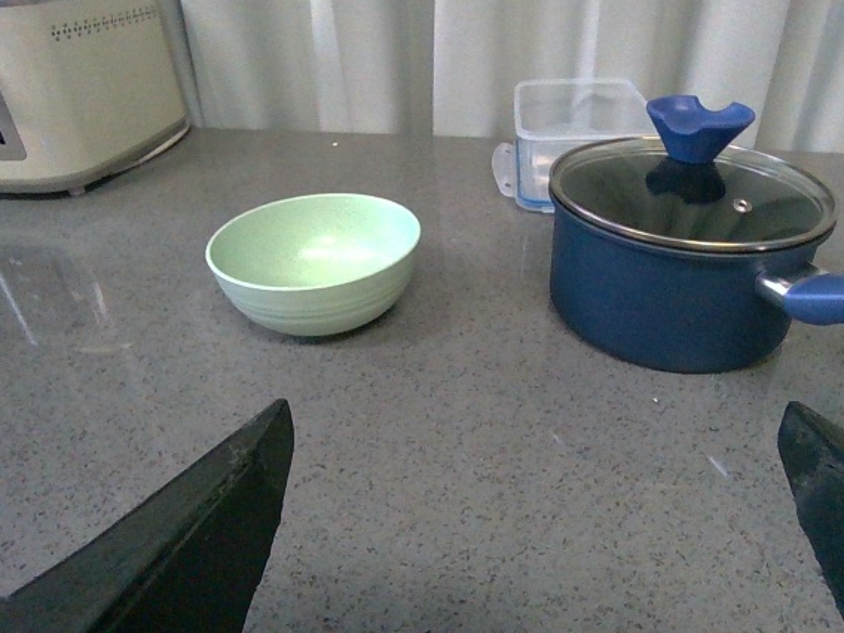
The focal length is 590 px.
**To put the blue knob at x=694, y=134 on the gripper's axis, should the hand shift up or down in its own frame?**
down

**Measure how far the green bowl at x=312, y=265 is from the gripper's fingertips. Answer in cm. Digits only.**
36.7

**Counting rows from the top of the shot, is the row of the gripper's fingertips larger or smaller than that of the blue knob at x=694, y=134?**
larger

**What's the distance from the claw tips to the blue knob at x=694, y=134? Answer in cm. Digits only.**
28.3

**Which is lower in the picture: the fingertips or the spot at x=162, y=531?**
the spot at x=162, y=531

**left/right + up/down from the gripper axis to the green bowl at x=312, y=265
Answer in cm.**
13.1 to the left; 14.0 down

